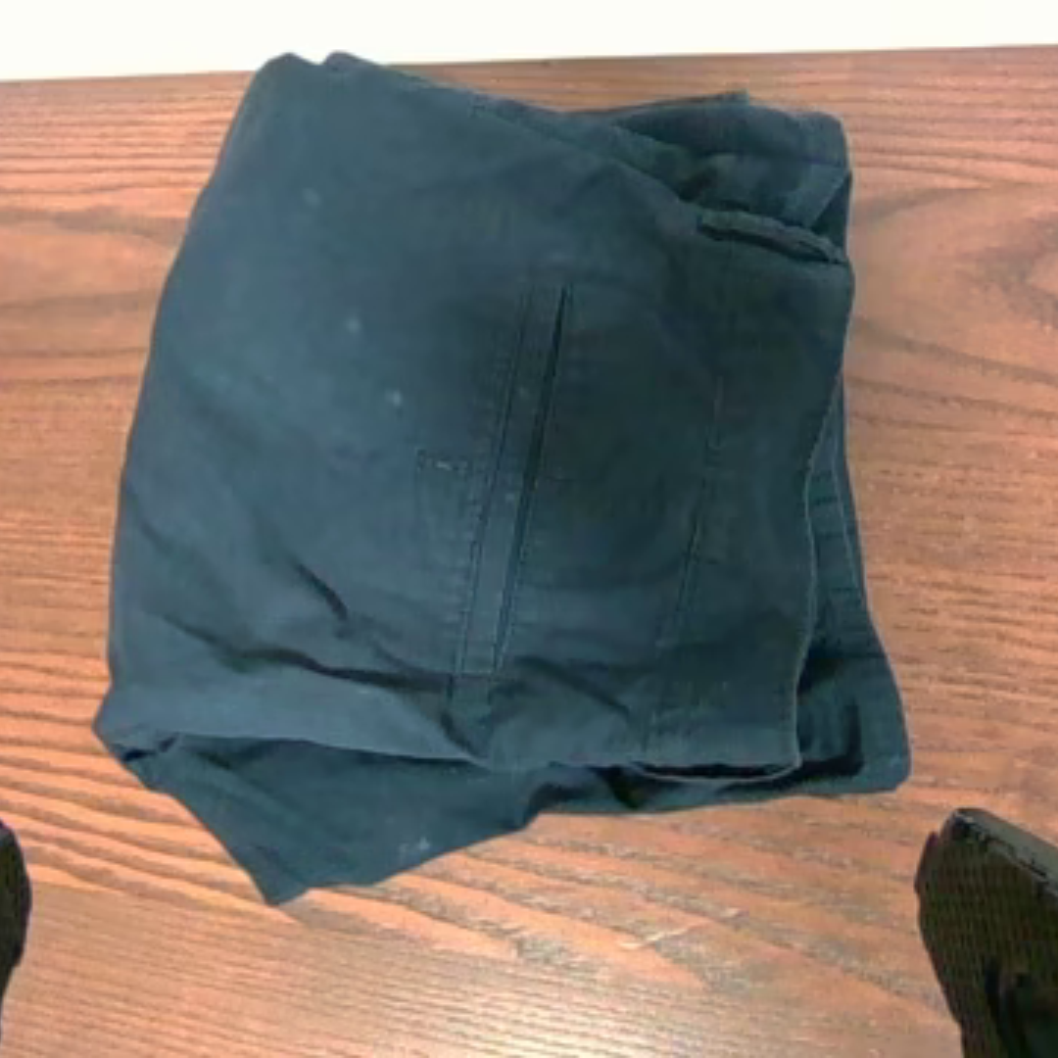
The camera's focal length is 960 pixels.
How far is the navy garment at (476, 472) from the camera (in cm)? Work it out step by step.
Actual size ≈ 24.7 cm
Opposite edges: (438, 86), (511, 829)
Size in the image = √((511 − 438)² + (829 − 86)²) = 747 px
Depth = focal length × actual size / size in the image = 960 × 24.7 / 747 = 31.7 cm
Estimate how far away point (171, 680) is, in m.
0.30
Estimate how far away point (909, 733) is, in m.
0.30
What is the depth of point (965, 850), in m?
0.09
